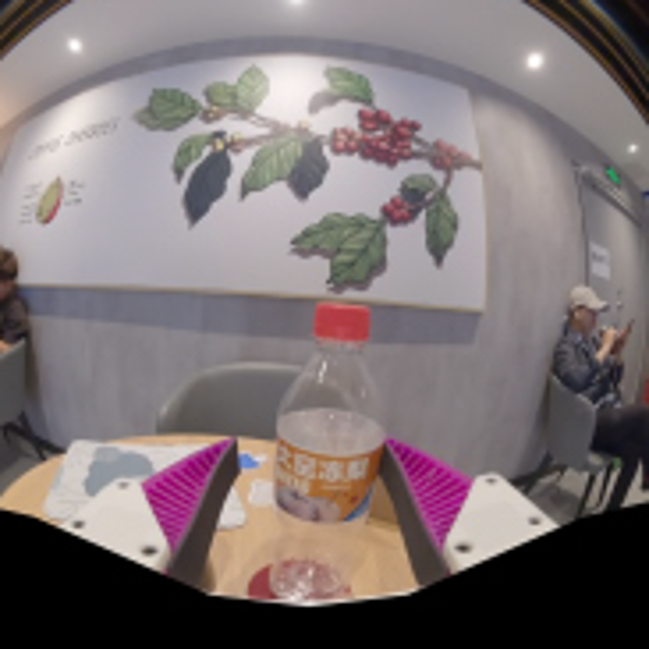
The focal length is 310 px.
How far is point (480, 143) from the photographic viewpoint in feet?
4.04

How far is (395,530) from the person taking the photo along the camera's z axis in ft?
0.96

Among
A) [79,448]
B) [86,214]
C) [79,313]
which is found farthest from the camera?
[79,313]

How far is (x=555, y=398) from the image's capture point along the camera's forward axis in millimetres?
1152

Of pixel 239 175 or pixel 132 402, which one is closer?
pixel 239 175

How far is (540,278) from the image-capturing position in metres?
1.32

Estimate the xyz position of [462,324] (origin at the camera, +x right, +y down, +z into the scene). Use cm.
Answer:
(62.1, 0.0, 129.6)

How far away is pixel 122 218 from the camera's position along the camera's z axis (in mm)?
1091

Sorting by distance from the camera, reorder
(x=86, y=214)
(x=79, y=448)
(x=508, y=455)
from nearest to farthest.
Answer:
1. (x=79, y=448)
2. (x=86, y=214)
3. (x=508, y=455)

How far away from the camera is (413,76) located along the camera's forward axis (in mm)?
1140

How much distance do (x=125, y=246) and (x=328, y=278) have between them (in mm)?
883

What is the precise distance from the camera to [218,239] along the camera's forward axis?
1.14 meters

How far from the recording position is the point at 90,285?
1.11 m

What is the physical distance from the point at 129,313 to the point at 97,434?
712mm

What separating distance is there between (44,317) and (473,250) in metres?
2.18

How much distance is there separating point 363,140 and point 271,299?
2.598 ft

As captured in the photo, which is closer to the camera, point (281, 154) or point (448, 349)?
point (281, 154)

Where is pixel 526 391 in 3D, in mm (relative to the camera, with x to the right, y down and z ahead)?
(1088, 357, 1372)

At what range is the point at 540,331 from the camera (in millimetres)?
1345

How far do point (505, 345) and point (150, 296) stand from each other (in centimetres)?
165.5

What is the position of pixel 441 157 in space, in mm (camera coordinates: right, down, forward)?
(539, -751, 1187)

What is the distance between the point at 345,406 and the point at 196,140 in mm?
1383

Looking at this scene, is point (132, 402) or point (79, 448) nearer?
point (79, 448)
